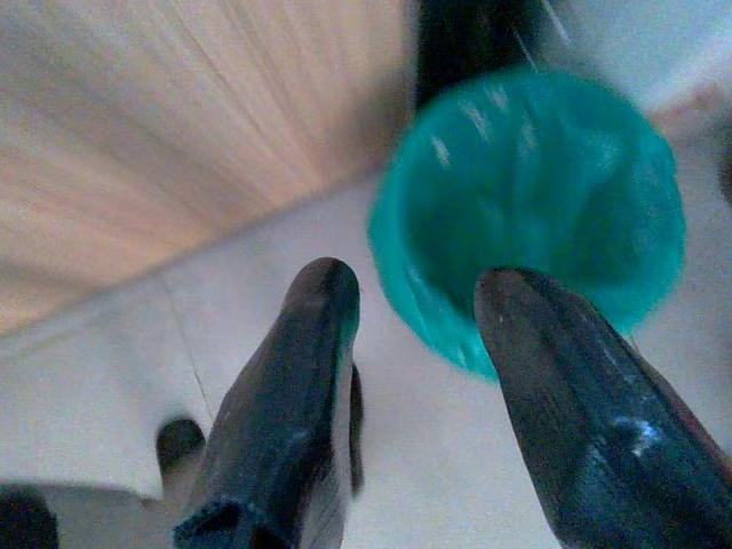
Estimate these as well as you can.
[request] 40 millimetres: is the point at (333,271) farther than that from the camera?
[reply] Yes.
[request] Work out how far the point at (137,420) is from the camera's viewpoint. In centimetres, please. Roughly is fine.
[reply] Around 67 centimetres.
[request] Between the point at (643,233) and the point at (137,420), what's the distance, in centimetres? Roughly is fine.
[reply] Around 68 centimetres.
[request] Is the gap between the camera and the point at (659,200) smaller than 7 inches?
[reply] No.
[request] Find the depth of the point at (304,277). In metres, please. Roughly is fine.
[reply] Around 0.09 metres.
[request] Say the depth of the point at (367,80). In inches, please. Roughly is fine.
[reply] Around 17 inches.
